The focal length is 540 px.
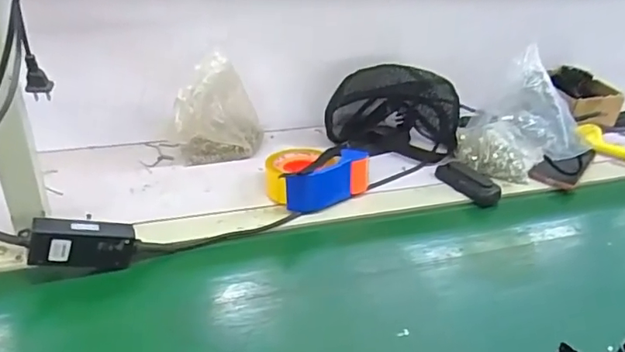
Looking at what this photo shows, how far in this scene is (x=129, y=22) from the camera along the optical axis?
2.738ft

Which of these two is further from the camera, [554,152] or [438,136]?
[438,136]

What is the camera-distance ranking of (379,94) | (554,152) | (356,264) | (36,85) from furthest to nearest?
(379,94) → (554,152) → (356,264) → (36,85)

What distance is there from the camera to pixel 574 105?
3.488 feet

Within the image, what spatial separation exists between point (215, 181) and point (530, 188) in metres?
0.527

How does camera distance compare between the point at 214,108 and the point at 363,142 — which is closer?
the point at 214,108

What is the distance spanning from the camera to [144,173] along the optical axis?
0.859 metres

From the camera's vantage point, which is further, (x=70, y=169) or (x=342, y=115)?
(x=342, y=115)

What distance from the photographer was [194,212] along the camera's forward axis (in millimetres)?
789

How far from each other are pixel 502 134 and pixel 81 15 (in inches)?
27.53

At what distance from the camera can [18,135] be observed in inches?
23.33

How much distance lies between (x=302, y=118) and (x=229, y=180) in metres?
0.230

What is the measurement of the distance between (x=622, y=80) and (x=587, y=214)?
1.810 feet

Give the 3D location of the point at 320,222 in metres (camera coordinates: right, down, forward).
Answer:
(0.012, 0.067, 0.780)

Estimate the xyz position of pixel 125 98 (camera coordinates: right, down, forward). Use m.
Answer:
(-0.307, -0.128, 0.877)

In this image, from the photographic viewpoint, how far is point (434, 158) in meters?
0.956

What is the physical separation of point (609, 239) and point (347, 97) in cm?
47.9

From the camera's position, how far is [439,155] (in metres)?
0.970

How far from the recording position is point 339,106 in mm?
947

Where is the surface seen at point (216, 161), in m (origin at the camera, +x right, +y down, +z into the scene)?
(-0.163, -0.024, 0.911)

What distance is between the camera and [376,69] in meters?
0.921

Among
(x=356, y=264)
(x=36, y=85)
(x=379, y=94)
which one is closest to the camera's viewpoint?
(x=36, y=85)

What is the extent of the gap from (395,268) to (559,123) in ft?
1.167
